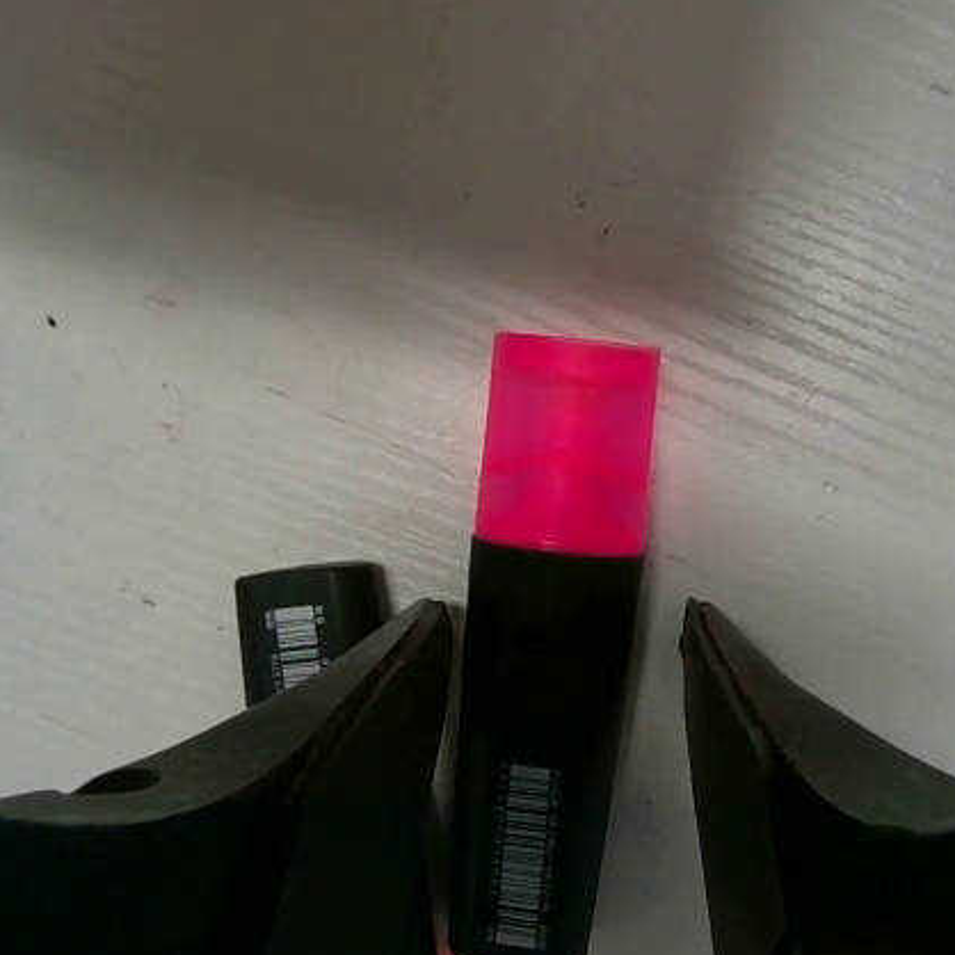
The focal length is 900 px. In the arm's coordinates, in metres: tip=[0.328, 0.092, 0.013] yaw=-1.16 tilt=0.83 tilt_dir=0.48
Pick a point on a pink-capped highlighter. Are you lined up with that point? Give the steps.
Pink-capped highlighter: pixel (558, 556)
Spot straight below the gripper: (563, 624)
Gap right in the image ≈ 0.001 m
Gap up in the image ≈ 0.013 m
Image right, in the arm's axes = (cos(yaw), sin(yaw)) = (cos(-1.16), sin(-1.16)) = (0.399, -0.917)
Image up, in the arm's axes = (-sin(yaw), cos(yaw)) = (0.917, 0.399)
Move = gap right * image right + gap up * image up = 0.001 * (0.399, -0.917) + 0.013 * (0.917, 0.399) = (0.012, 0.004) m
Goal = tip + move = (0.328, 0.092) + (0.012, 0.004) = (0.340, 0.096) m
Length of the move = sqrt(0.012^2 + 0.004^2) = 0.013 m
Lined up (within 0.02 m)? 0.013 < 0.02, so yes
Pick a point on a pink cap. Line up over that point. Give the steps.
Pink cap: pixel (572, 403)
Spot straight below the gripper: (563, 624)
Gap right in the image ≈ 0.003 m
Gap up in the image ≈ 0.036 m
Image right, in the arm's axes = (cos(yaw), sin(yaw)) = (cos(-1.16), sin(-1.16)) = (0.399, -0.917)
Image up, in the arm's axes = (-sin(yaw), cos(yaw)) = (0.917, 0.399)
Move = gap right * image right + gap up * image up = 0.003 * (0.399, -0.917) + 0.036 * (0.917, 0.399) = (0.034, 0.012) m
Goal = tip + move = (0.328, 0.092) + (0.034, 0.012) = (0.362, 0.104) m
Length of the move = sqrt(0.034^2 + 0.012^2) = 0.036 m
Lined up to begin with (within 0.02 m)? 0.036 >= 0.02, so no
